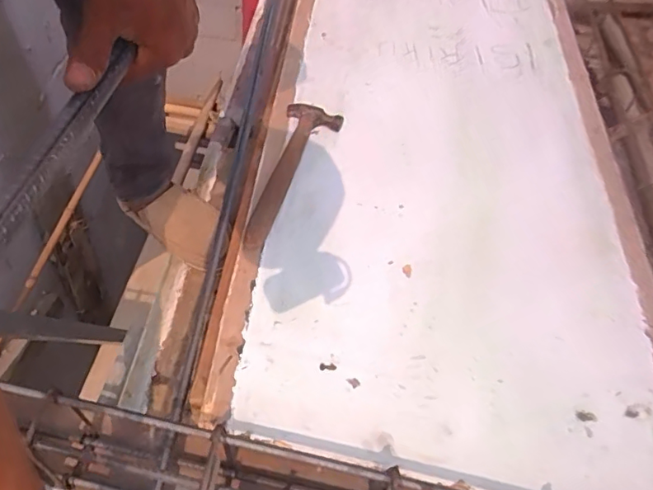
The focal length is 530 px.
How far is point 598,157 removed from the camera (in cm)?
89.6

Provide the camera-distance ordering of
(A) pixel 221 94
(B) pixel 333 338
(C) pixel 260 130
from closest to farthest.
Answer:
(B) pixel 333 338
(C) pixel 260 130
(A) pixel 221 94

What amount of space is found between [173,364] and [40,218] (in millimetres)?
1549

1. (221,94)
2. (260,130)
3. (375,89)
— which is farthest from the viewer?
(221,94)

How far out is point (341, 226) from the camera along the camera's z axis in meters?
0.76

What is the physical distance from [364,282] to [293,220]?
5.18 inches

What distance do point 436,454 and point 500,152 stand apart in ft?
1.65

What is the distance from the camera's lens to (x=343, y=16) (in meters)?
1.08

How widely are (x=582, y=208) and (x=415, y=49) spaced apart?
42.5cm

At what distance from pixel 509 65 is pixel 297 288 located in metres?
0.63

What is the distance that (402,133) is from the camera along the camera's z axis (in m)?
0.88

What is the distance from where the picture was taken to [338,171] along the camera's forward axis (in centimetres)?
81.9

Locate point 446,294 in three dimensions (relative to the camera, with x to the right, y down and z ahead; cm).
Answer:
(14.9, 6.4, 71.7)

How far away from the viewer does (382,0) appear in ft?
3.66

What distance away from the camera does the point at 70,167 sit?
81.36 inches

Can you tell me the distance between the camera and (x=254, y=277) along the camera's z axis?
0.69m

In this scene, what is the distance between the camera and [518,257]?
0.77m

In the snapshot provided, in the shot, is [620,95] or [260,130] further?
[620,95]

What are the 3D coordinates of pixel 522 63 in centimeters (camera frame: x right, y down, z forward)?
(34.9, -33.1, 103.4)

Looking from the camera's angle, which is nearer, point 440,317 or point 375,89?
point 440,317

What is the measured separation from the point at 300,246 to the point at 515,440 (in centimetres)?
33.4

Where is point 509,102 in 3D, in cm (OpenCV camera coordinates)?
(30.5, -24.5, 97.0)

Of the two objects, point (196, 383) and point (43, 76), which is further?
point (43, 76)
